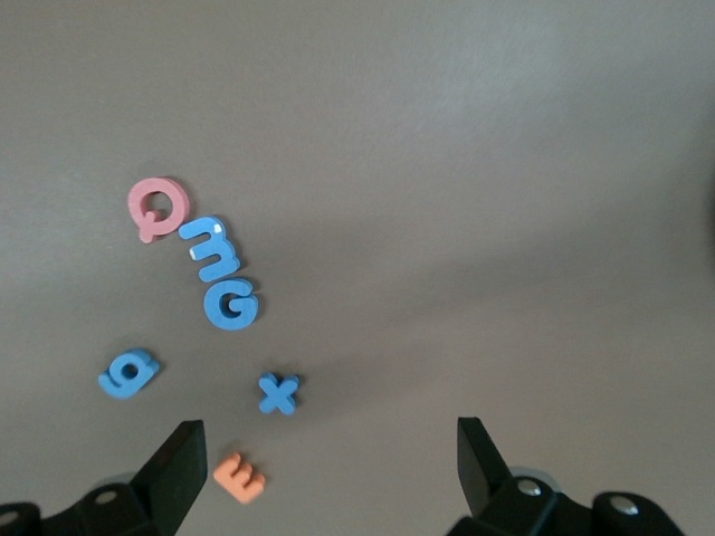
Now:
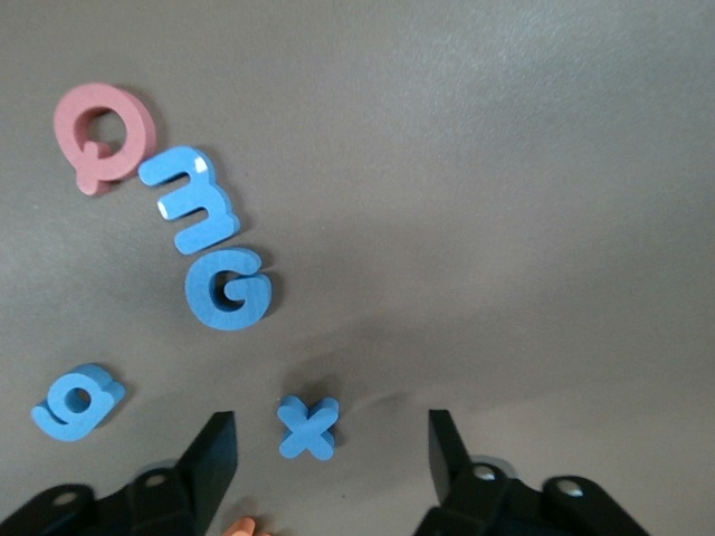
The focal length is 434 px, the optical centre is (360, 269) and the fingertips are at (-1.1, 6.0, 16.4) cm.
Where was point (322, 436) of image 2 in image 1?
[287, 399]
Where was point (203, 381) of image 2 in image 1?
[211, 361]
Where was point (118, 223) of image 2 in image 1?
[163, 260]
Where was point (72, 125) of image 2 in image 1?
[139, 201]
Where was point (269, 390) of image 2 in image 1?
[254, 368]
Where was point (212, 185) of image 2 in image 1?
[224, 241]
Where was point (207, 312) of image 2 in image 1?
[217, 318]
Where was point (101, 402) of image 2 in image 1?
[144, 373]
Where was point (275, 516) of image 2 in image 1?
[255, 451]
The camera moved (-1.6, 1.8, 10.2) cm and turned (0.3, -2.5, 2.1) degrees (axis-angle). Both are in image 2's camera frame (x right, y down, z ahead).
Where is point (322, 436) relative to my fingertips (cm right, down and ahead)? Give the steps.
In image 1: (287, 399)
Lens distortion: small
Without the rotation = (287, 399) rotated by (-0.3, 2.5, -2.1) degrees = (311, 403)
Shift in y = 403 − 436 = -33 px
Pixels from centre = 403 − 269 = 134 px
Depth = (focal length × move down − pixels from centre × move ahead) / shift = (434 × 1.8 − 134 × 10.2) / (-33) = (781.2 − 1366.8) / (-33) = -585.6 / (-33) = 17.7 cm
Right of the camera = (x − centre x) × depth / focal length = (322 − 360) × 17.7 / 434 = -1.5 cm
Down from the camera = (y − centre y) × depth / focal length = (436 − 269) × 17.7 / 434 = 6.8 cm
Offset = (right, down, depth) − fingertips = (-1.5, 6.8, 17.7) − (-1.1, 6.0, 16.4) = (-0.4, 0.8, 1.3) cm
Between the fingers? maybe
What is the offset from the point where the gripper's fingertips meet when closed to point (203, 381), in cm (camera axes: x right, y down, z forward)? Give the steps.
In image 1: (211, 361)
Lens distortion: small
Without the rotation = (211, 361) rotated by (-0.3, 2.5, -2.1) degrees = (235, 367)
Shift in x = 235 − 203 = 32 px
Pixels from centre = 235 − 360 = -125 px
Depth = (focal length × move right − pixels from centre × move ahead) / shift = (434 × (-1.6) − (-125) × 10.2) / 32 = (-694.4 − (-1275)) / 32 = 580.6 / 32 = 18.1 cm
Right of the camera = (x − centre x) × depth / focal length = (203 − 360) × 18.1 / 434 = -6.5 cm
Down from the camera = (y − centre y) × depth / focal length = (381 − 269) × 18.1 / 434 = 4.7 cm
Offset = (right, down, depth) − fingertips = (-6.5, 4.7, 18.1) − (-1.1, 6.0, 16.4) = (-5.4, -1.3, 1.7) cm
Between the fingers? no
